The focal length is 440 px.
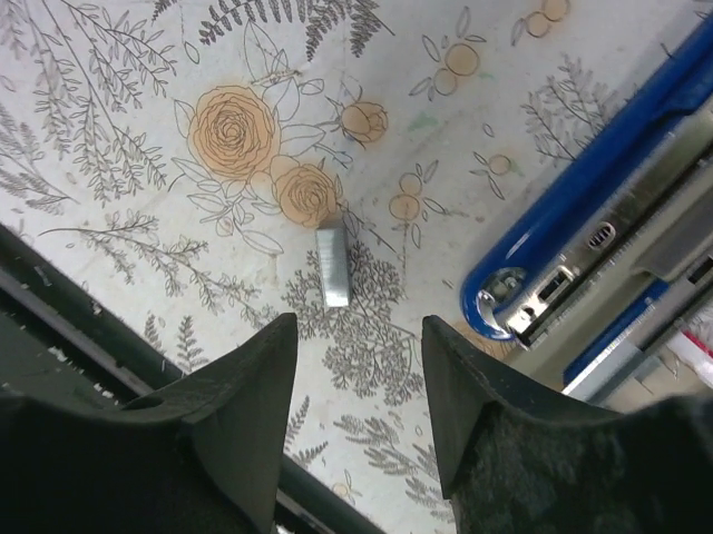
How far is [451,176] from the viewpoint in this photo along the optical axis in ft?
0.590

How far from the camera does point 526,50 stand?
0.534 feet

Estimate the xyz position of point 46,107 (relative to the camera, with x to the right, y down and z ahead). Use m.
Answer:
(-0.142, -0.075, 0.195)

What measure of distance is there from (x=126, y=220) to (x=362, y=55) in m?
0.132

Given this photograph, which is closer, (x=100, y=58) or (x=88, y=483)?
(x=88, y=483)

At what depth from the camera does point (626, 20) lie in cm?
15.6

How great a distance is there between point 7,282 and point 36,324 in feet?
0.085

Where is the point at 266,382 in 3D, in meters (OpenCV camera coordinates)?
(-0.022, 0.026, 0.102)

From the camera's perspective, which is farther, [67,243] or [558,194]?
[67,243]

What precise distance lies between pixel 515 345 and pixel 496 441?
0.139m

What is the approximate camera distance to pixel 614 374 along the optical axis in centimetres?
16.5

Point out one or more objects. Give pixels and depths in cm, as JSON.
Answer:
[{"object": "blue stapler", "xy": [589, 205], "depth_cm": 16.4}]

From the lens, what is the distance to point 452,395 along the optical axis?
0.317ft

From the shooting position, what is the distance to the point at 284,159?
0.187 m

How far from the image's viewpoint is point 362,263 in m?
0.196

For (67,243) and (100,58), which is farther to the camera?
(67,243)

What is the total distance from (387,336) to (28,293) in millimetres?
189

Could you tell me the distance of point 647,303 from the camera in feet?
0.515
